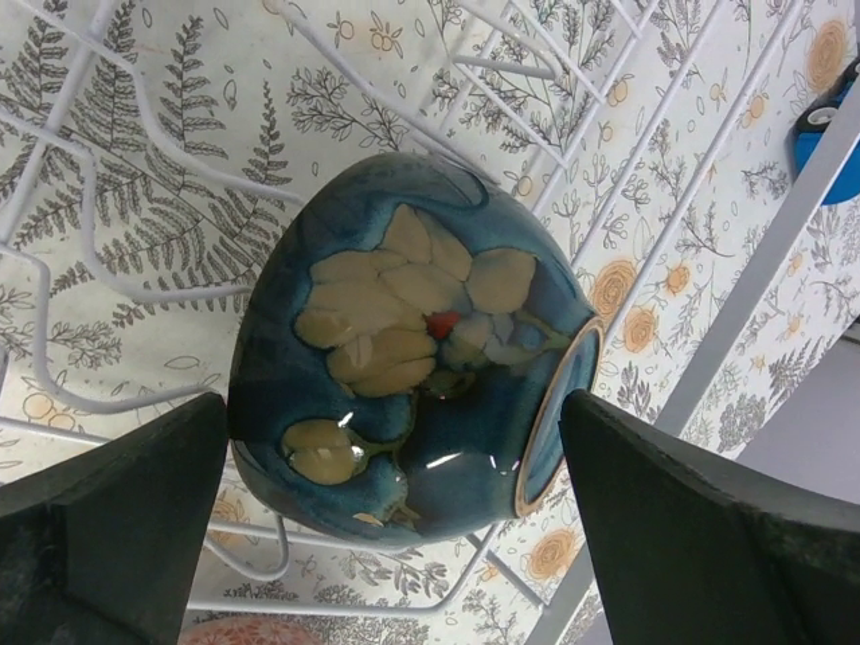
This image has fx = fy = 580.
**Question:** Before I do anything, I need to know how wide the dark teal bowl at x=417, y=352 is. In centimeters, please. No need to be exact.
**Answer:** ~8 centimeters

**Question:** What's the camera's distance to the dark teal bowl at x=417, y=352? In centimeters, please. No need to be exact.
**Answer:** ~13 centimeters

